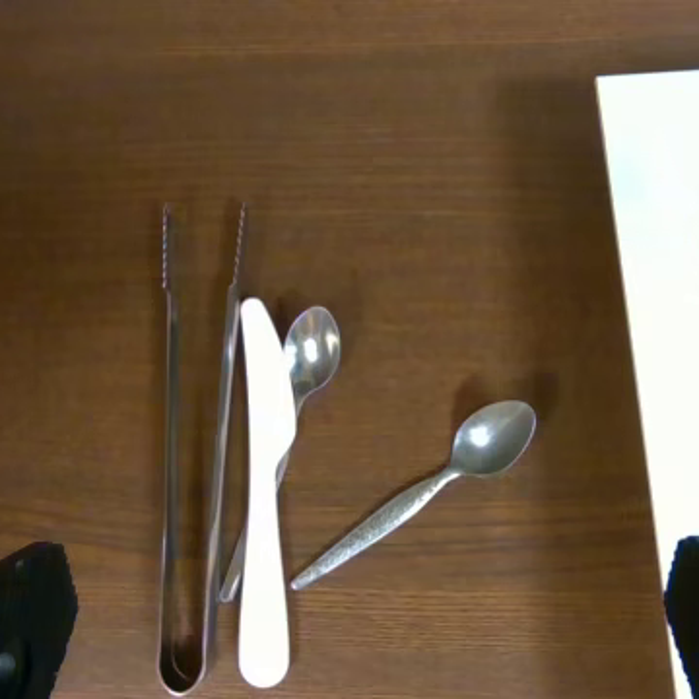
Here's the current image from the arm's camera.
Operator: Swiping on a touchscreen showing this image from the spoon at (496,430) straight over to the white-handled knife at (270,399), would the swipe go right or left?
Robot: Left.
Operator: If the arm adds an item to the left end of the row formed by the white-handled knife at (270,399) and the spoon at (496,430), which one does it go next to, the white-handled knife at (270,399) or the spoon at (496,430)?
Robot: The white-handled knife.
